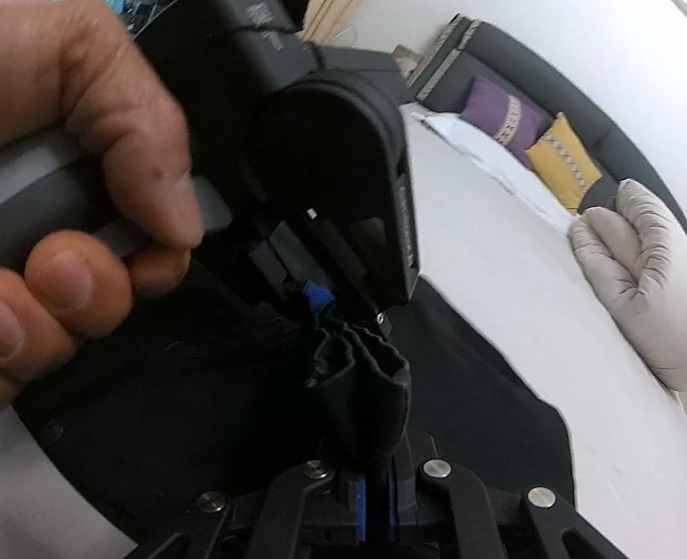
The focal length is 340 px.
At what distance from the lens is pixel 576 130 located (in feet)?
4.592

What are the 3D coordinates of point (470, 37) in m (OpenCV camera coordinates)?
(0.627, -1.298, 1.413)

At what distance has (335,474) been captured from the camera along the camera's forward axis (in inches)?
2.99

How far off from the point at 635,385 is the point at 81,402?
3.326 feet

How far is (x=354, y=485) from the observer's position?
0.073m

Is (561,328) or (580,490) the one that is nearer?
(580,490)

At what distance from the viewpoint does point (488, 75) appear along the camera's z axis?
4.798ft

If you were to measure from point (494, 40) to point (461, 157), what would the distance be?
89.8 centimetres

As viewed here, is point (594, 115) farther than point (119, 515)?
Yes

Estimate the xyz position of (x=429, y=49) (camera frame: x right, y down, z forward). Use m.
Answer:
(0.452, -1.325, 1.622)

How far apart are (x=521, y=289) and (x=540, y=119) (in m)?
1.332

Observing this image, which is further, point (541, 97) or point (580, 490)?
point (541, 97)

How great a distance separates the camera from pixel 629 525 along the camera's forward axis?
9.85 inches

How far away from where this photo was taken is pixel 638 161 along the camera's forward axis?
4.347 ft

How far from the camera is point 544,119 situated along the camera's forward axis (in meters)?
1.391

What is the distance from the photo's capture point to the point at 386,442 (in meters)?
0.077

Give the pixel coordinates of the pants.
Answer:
(364, 382)

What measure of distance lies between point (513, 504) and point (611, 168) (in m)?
2.078
